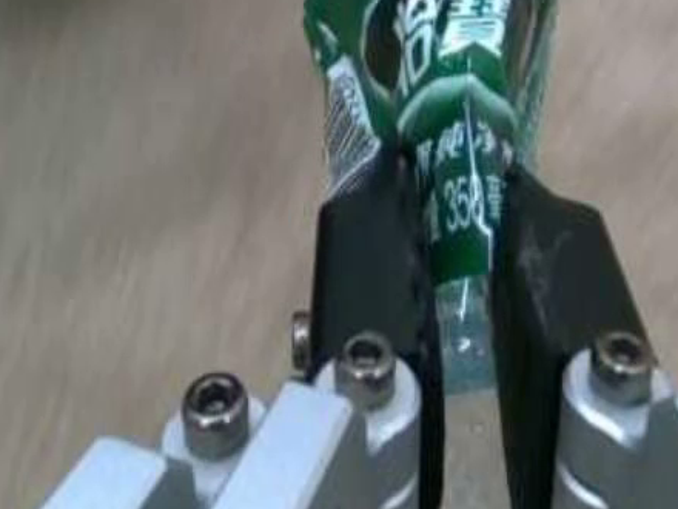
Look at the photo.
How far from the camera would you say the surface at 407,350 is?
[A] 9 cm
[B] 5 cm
A

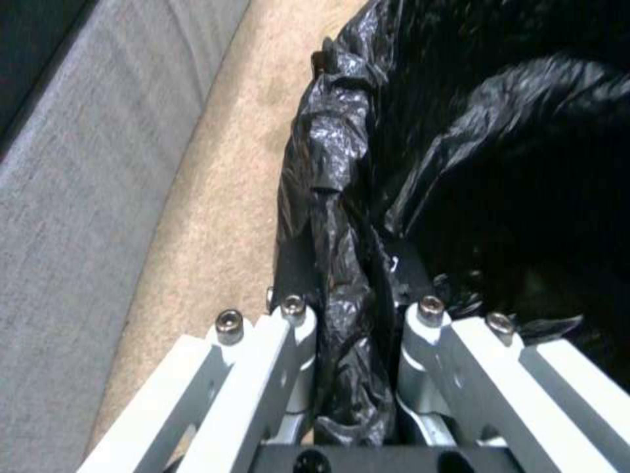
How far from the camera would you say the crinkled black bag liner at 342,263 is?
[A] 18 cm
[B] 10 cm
B

